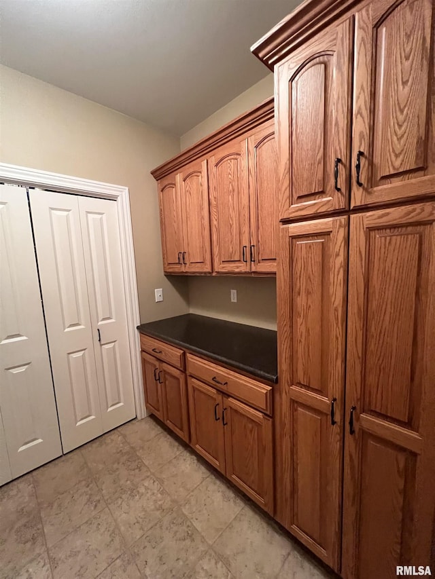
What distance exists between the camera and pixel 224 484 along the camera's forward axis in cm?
156

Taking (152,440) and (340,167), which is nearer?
(340,167)

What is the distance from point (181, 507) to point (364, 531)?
3.39 feet

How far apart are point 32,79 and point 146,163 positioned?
0.87 m

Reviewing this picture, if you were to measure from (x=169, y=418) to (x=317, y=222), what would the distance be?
6.23ft

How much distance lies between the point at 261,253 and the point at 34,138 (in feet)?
5.79

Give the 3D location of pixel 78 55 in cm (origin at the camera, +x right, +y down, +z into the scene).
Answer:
(-86, -145, 141)

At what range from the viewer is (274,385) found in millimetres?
1145

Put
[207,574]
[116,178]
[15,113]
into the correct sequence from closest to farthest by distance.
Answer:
[207,574] → [15,113] → [116,178]

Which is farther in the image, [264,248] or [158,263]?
[158,263]

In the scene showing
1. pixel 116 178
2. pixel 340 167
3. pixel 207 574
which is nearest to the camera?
pixel 340 167

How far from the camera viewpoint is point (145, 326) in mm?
2170

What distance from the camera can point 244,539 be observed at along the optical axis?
1.24 metres

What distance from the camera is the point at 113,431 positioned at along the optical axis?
2.10 metres

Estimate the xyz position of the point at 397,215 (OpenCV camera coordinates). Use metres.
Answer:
(0.58, -0.24, 0.73)

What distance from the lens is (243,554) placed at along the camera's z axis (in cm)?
117

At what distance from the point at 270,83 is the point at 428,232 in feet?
5.36

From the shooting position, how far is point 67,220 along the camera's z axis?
5.79ft

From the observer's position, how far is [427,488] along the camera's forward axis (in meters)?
0.76

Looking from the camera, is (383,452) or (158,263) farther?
(158,263)

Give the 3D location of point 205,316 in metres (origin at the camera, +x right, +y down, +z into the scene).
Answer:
(-0.13, 0.29, 2.42)

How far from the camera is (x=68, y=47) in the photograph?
135 cm

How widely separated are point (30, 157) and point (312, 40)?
1.80 meters
